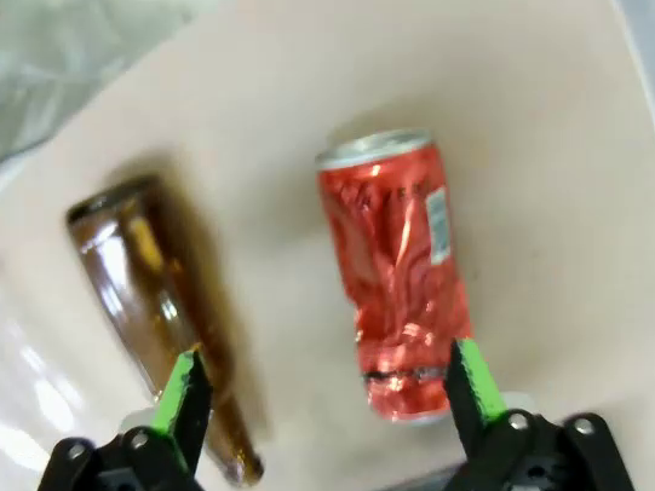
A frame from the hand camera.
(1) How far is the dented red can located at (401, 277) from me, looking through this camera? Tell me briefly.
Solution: Looks like 7.0 inches.
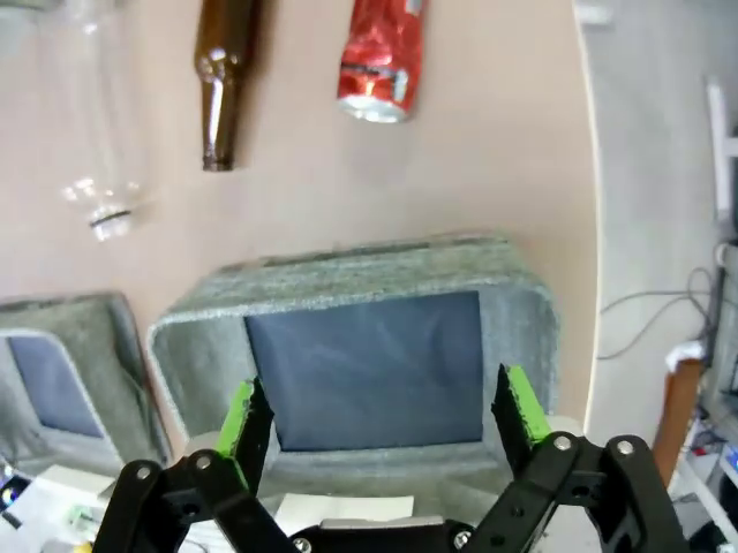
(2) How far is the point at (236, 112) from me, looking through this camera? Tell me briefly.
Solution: Looks like 11.8 inches.
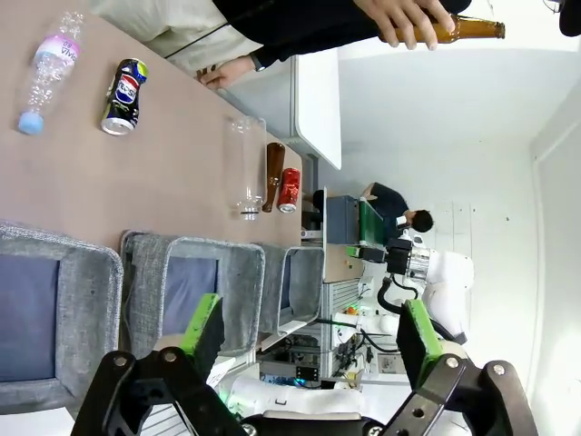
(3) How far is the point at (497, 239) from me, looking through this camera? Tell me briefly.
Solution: Looks like 110.1 inches.
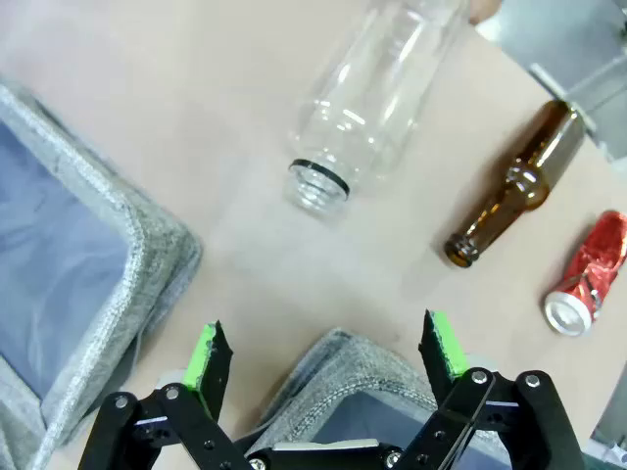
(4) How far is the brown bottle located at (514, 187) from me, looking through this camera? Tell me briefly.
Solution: Looks like 9.4 inches.
